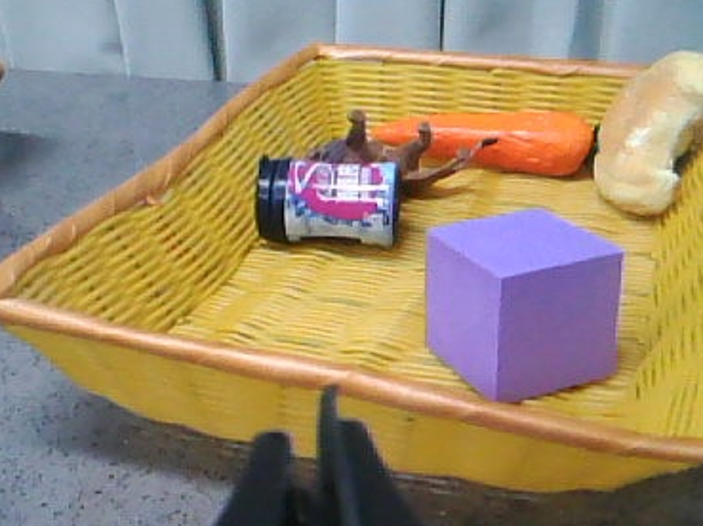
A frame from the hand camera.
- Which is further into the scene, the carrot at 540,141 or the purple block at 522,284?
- the carrot
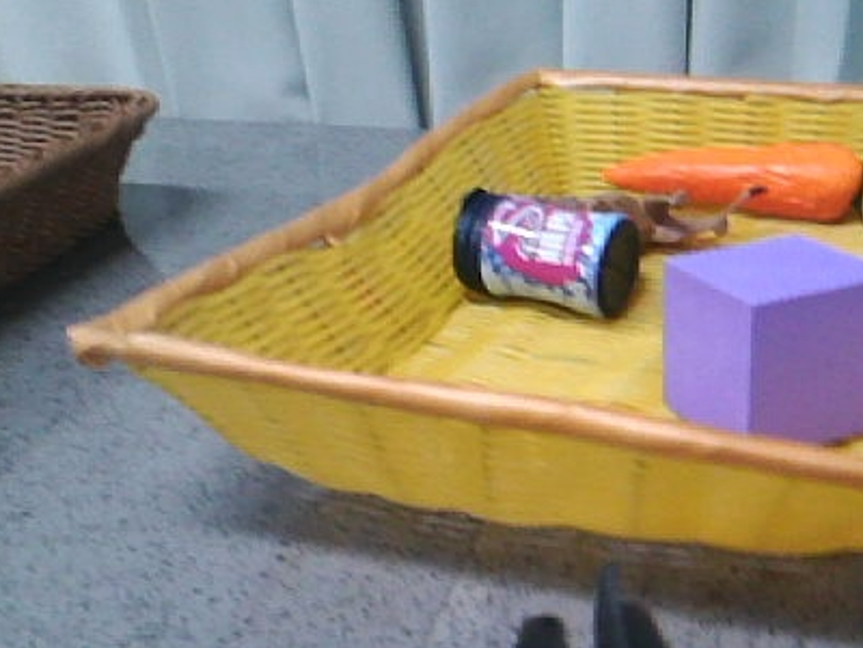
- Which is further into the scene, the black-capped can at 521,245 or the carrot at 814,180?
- the carrot
